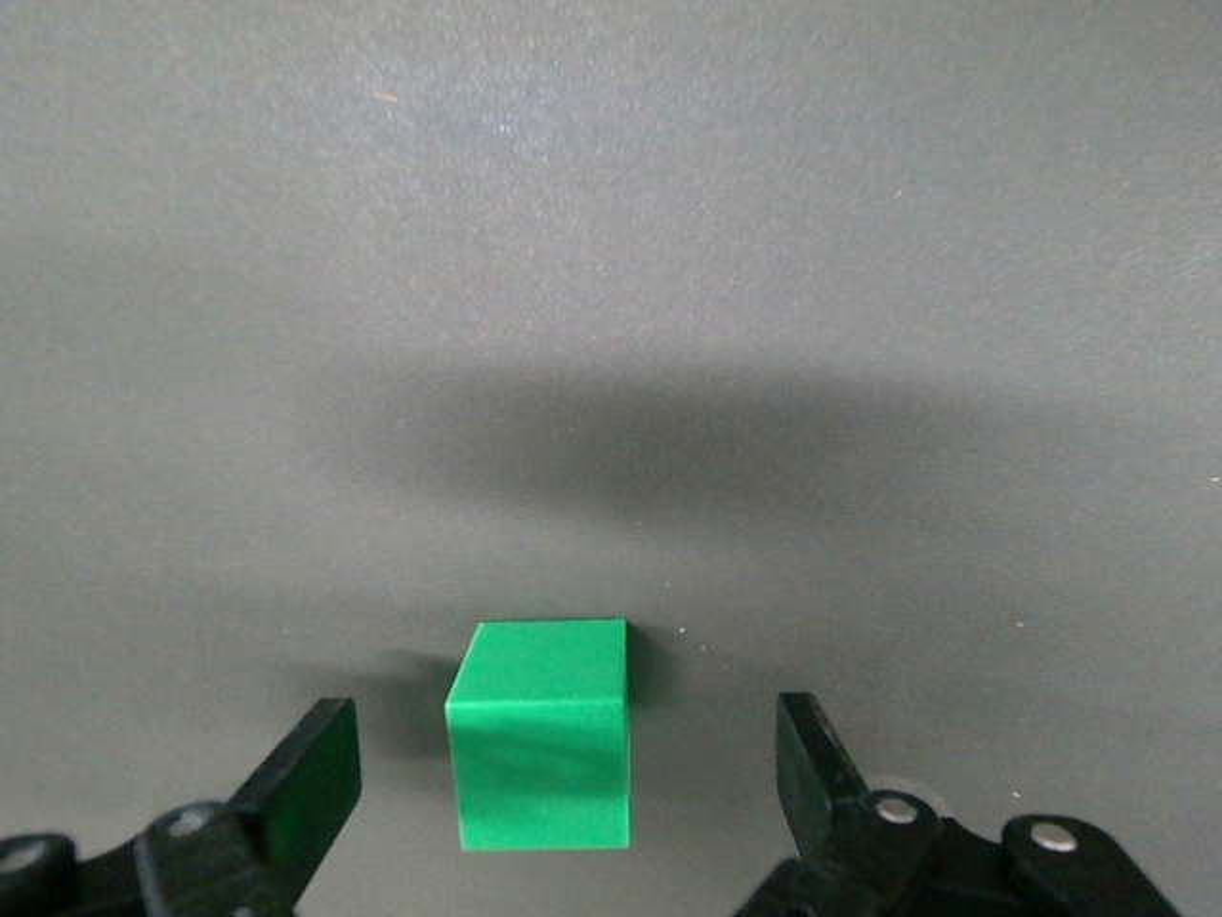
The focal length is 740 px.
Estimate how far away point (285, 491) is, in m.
0.168
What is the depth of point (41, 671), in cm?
18.0
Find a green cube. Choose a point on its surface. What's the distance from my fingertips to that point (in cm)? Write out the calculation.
Where the fingertips would meet: pixel (570, 746), depth ≈ 16.4 cm
Green cube: pixel (537, 705), depth ≈ 14.5 cm
Ahead = object depth − fingertip depth = 14.5 − 16.4 = -1.9 cm
Right of the fingertips ≈ -0.5 cm
Down from the fingertips ≈ -1.5 cm
Distance = √(ahead² + right² + down²) = √((-1.9)² + (-0.5)² + (-1.5)²) = 2.5 cm
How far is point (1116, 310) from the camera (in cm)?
15.4
